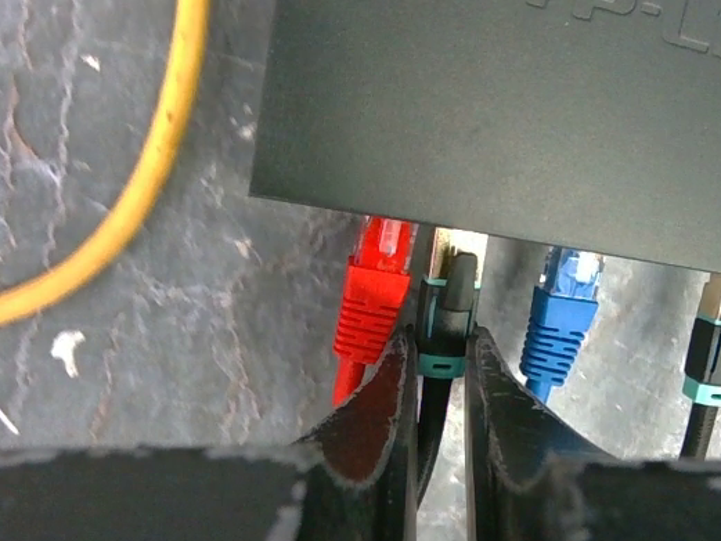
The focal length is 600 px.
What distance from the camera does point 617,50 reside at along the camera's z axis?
10.5 centimetres

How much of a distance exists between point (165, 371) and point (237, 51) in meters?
0.076

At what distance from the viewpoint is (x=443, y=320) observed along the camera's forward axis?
12.8 centimetres

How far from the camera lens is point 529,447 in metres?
0.075

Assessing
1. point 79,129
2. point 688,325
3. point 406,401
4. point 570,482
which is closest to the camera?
point 570,482

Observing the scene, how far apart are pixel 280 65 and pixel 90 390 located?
0.303ft

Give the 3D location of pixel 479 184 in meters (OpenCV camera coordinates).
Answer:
(0.022, -0.016, 0.110)

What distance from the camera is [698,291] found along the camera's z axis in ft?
0.504

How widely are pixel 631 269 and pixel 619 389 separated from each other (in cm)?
3.5

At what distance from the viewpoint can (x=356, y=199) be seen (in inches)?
4.34

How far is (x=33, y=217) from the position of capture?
0.461 feet

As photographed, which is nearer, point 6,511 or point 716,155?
point 6,511

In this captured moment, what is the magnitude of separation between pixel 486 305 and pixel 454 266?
31 mm

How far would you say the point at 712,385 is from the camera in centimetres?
13.5

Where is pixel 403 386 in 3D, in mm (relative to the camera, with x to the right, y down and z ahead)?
(8, 20, 103)

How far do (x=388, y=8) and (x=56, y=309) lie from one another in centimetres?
10.0

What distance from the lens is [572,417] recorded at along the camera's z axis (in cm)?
16.2

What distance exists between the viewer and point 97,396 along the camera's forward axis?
15.2 centimetres

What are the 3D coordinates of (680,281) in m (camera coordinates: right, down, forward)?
(0.087, 0.003, 0.153)

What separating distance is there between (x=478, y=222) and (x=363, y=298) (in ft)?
0.099

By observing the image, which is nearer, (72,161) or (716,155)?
(716,155)

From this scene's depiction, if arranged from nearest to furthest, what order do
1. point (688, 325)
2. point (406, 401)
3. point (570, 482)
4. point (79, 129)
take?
point (570, 482), point (406, 401), point (79, 129), point (688, 325)
